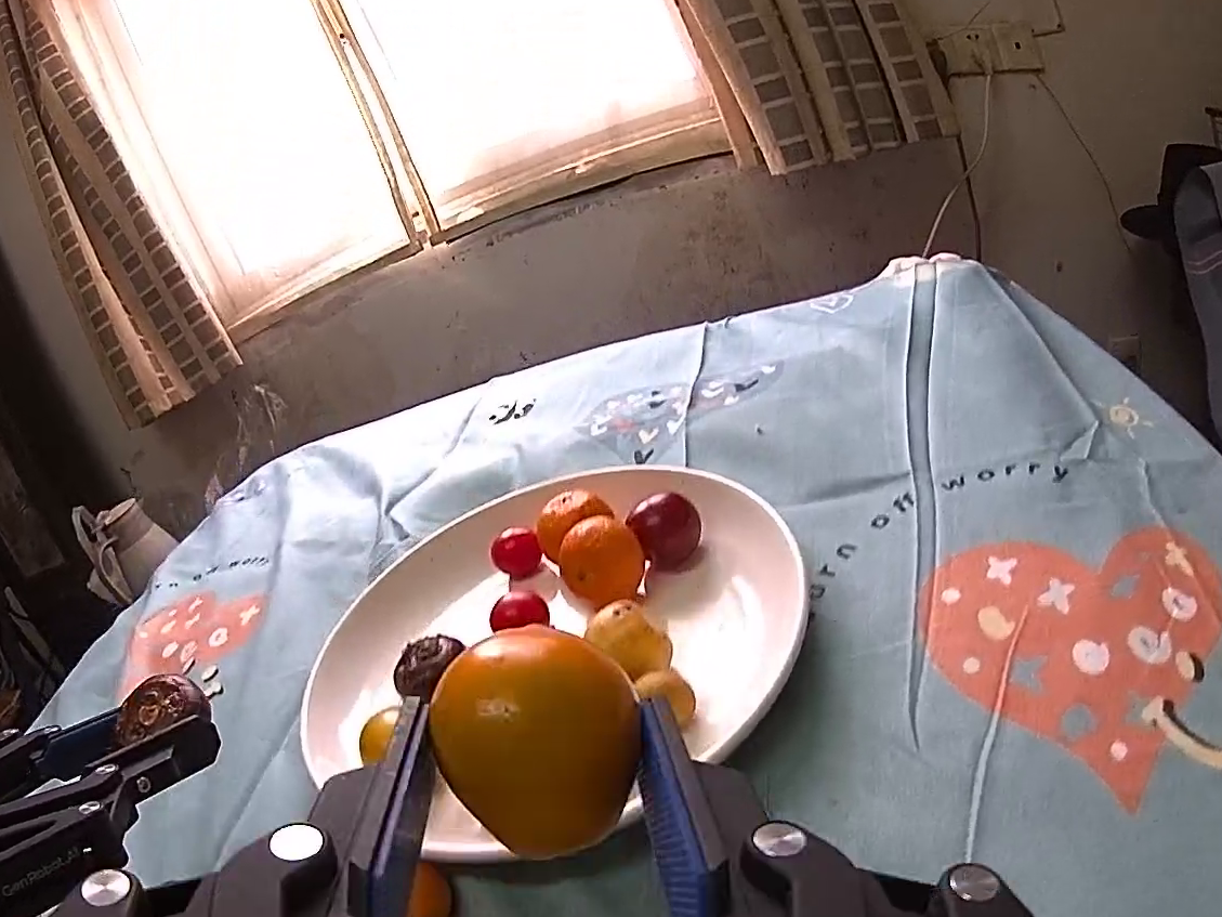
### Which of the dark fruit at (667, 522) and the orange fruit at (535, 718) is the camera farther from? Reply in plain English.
Of the dark fruit at (667, 522) and the orange fruit at (535, 718), the one with the larger depth is the dark fruit.

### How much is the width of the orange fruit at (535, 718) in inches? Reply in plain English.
In reality, the orange fruit at (535, 718) is 1.6 inches wide.

